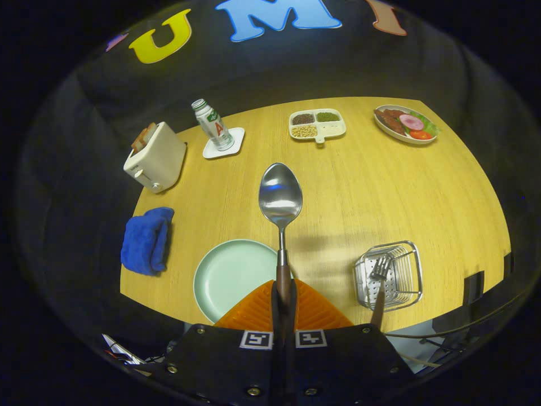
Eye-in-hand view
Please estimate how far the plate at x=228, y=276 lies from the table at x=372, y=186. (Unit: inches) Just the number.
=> 14.2
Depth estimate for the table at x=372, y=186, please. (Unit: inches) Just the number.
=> 13.3
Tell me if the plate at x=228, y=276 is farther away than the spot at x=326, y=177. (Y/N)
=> N
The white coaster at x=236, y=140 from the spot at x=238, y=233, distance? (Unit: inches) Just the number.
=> 13.8
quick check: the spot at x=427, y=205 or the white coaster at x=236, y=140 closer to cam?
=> spot at x=427, y=205
